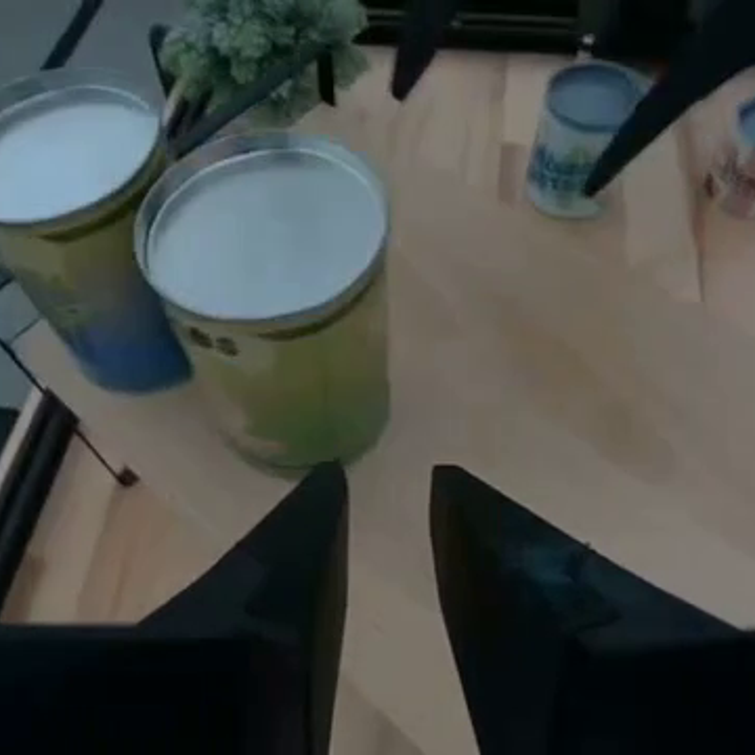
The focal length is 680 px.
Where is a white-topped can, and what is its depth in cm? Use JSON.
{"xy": [261, 233], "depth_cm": 17.9}
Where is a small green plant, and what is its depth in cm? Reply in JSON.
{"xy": [238, 38], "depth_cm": 43.9}
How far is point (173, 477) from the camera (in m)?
0.251
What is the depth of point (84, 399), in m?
0.270
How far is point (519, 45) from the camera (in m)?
0.587
